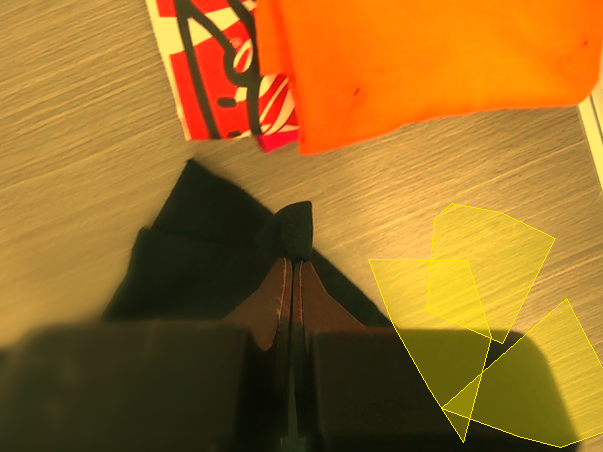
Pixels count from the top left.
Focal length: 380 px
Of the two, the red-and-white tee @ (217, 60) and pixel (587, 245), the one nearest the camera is the red-and-white tee @ (217, 60).
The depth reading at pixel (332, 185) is 27.5 centimeters.
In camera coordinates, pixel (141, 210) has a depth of 26.7 centimeters.
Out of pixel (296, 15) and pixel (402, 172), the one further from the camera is pixel (402, 172).
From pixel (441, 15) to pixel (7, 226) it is 30.7 centimeters.
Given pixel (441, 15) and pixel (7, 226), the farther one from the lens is pixel (7, 226).
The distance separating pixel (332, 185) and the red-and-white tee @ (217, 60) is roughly 11.3 centimeters.
